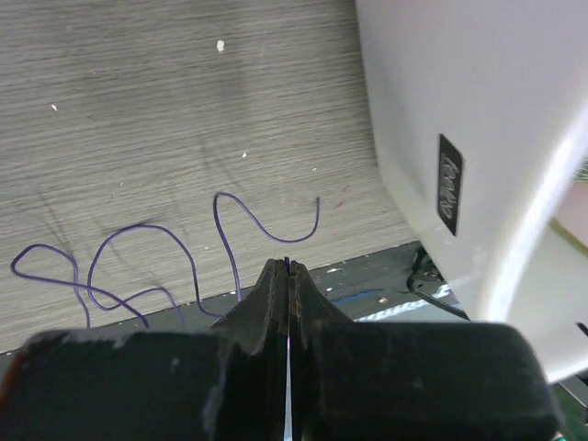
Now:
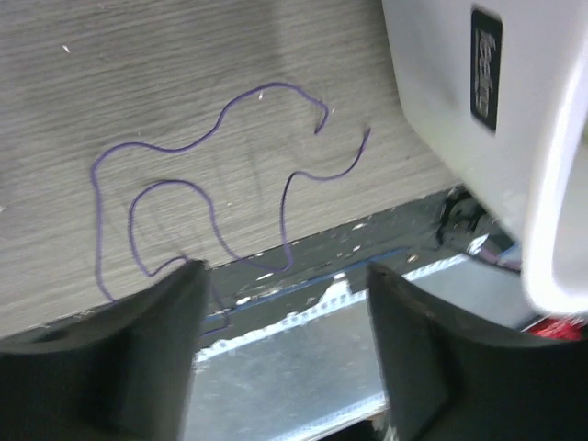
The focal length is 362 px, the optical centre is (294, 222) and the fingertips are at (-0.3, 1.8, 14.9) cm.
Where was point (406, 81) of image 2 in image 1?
[384, 154]
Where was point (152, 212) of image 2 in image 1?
[129, 252]
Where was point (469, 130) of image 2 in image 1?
[435, 222]
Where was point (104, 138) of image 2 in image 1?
[86, 186]
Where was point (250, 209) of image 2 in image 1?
[226, 253]
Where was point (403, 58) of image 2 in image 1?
[383, 135]
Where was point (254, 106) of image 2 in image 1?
[237, 163]
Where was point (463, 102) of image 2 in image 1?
[430, 200]
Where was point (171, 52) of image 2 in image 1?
[158, 114]
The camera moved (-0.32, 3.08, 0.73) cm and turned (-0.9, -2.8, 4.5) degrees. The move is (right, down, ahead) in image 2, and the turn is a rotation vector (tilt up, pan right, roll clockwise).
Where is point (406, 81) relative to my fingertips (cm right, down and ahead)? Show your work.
Match in image 1: (384, 154)
Lens distortion: small
With the camera's turn undone = (384, 154) rotated by (0.9, 2.8, -4.5) degrees = (397, 139)
Shift in y = 139 − 81 = 58 px
Pixels from centre = 139 − 222 = -83 px
Depth = (focal length × move down − pixels from centre × move ahead) / shift = (362 × 3.08 − (-83) × 0.73) / 58 = (1114.96 − (-60.59)) / 58 = 1175.55 / 58 = 20.3 cm
Right of the camera = (x − centre x) × depth / focal length = (406 − 294) × 20.3 / 362 = 6.3 cm
Down from the camera = (y − centre y) × depth / focal length = (81 − 222) × 20.3 / 362 = -7.9 cm
From the fingertips = (right, down, depth) − fingertips = (6.3, -7.9, 20.3) − (-0.3, 1.8, 14.9) = (6.6, -9.7, 5.4) cm
Between the fingers? no
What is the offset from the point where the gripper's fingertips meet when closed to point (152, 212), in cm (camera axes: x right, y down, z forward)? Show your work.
Match in image 1: (129, 252)
Lens distortion: small
With the camera's turn undone = (129, 252) rotated by (0.9, 2.8, -4.5) degrees = (153, 258)
Shift in y = 258 − 212 = 46 px
Pixels from centre = 258 − 222 = 36 px
Depth = (focal length × move down − pixels from centre × move ahead) / shift = (362 × 3.08 − 36 × 0.73) / 46 = (1114.96 − 26.28) / 46 = 1088.68 / 46 = 23.7 cm
Right of the camera = (x − centre x) × depth / focal length = (152 − 294) × 23.7 / 362 = -9.3 cm
Down from the camera = (y − centre y) × depth / focal length = (212 − 222) × 23.7 / 362 = -0.7 cm
From the fingertips = (right, down, depth) − fingertips = (-9.3, -0.7, 23.7) − (-0.3, 1.8, 14.9) = (-9.0, -2.5, 8.8) cm
Between the fingers? no
